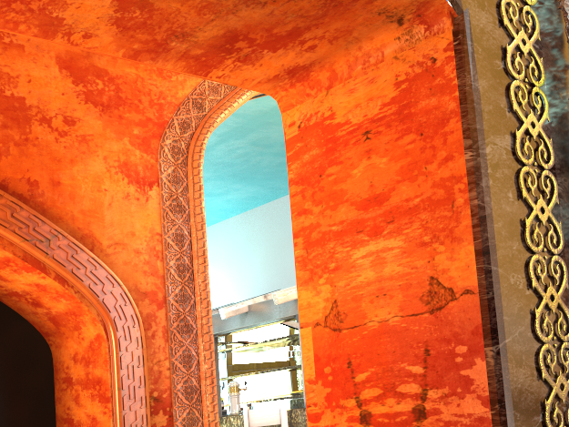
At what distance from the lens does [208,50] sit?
10.7 ft

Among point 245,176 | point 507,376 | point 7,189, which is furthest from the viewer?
point 245,176

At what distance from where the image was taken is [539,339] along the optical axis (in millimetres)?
2726

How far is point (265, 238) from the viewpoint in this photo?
1272 centimetres

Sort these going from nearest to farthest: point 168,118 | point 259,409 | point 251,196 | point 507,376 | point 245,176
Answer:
point 507,376
point 168,118
point 259,409
point 245,176
point 251,196

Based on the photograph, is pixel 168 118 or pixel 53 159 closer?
pixel 53 159

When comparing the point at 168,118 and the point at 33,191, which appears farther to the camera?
the point at 168,118

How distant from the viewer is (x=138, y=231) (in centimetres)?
555

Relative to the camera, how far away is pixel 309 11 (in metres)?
2.97

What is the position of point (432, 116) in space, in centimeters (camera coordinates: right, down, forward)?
(54, -37, 294)

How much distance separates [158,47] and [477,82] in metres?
1.22

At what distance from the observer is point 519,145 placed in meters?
2.88

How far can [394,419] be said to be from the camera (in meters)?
2.96

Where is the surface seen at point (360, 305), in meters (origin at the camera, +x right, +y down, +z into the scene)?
(0.30, 0.37, 3.18)

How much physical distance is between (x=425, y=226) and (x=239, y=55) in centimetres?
103

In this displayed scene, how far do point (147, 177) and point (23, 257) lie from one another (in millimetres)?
959

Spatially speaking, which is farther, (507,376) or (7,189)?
(7,189)

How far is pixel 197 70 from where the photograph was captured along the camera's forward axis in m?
3.46

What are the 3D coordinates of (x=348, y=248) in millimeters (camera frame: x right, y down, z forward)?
(256, 141, 3278)

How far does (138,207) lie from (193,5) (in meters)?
2.81

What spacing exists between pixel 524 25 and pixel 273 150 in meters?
7.17

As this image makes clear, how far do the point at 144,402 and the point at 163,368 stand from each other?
0.27m

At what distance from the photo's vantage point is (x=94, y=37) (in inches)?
125
